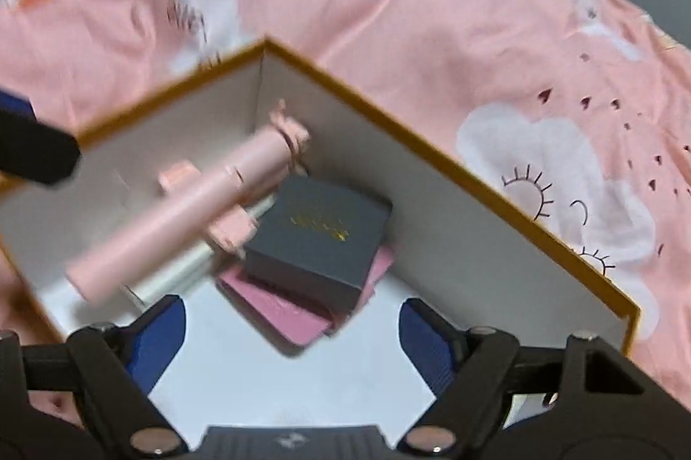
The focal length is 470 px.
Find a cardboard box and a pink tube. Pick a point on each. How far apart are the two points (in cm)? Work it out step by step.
Cardboard box: pixel (470, 254), depth ~ 27.4 cm
Pink tube: pixel (182, 215), depth ~ 26.7 cm
Difference in the image plane ~ 17.6 cm
Depth difference = 27.4 - 26.7 = 0.7 cm
Total distance = sqrt(difference in the image plane**2 + depth difference**2) = sqrt(17.6**2 + 0.7**2) = 17.6 cm
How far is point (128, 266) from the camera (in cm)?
25.3
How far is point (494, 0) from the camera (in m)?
0.406
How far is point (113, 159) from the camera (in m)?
0.256
